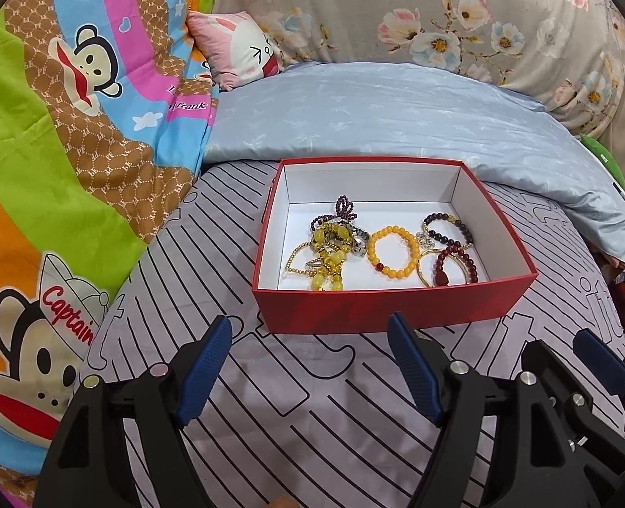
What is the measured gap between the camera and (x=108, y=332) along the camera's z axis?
8.03 inches

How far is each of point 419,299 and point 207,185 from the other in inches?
13.58

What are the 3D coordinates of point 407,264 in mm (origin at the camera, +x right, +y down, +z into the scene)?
(96, 11, 251)

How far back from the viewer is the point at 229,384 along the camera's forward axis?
0.18m

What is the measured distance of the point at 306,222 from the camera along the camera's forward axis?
30.1 centimetres

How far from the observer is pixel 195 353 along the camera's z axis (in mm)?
79

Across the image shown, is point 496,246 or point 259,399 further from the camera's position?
point 496,246

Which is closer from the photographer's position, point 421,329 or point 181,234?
point 421,329

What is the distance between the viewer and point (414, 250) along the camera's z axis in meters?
0.25

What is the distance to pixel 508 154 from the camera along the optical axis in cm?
36.3

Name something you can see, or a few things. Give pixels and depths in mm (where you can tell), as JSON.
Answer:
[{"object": "orange bead bracelet", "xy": [392, 253]}, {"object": "dark bead bracelet", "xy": [450, 228]}, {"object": "light blue quilt", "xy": [392, 115], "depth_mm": 460}, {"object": "pink bunny pillow", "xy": [239, 53], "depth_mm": 657}, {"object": "colourful cartoon blanket", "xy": [53, 162]}, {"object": "red box", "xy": [383, 306], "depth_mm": 172}]

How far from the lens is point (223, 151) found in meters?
0.40

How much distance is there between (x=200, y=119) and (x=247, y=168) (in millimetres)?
179

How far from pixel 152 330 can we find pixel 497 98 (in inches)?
47.05

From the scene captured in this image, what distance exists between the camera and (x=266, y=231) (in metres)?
0.21

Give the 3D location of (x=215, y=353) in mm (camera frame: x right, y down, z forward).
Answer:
(-37, 39, 90)

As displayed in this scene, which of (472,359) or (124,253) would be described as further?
(124,253)

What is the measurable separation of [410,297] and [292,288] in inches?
4.51
